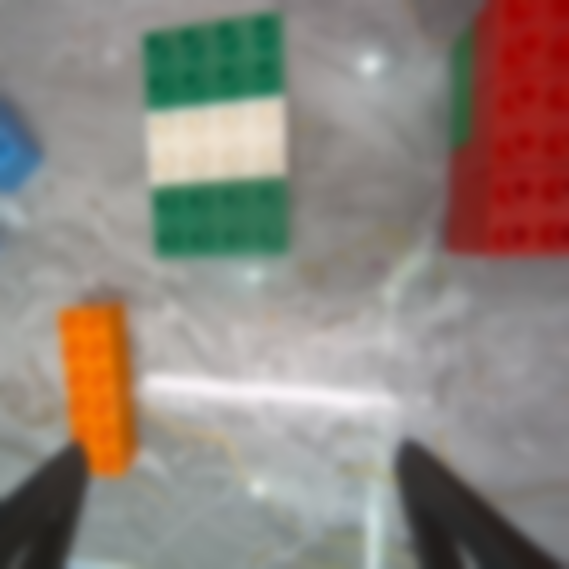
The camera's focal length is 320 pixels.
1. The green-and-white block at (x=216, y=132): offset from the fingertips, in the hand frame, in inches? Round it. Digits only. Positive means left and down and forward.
[0, -3, 4]
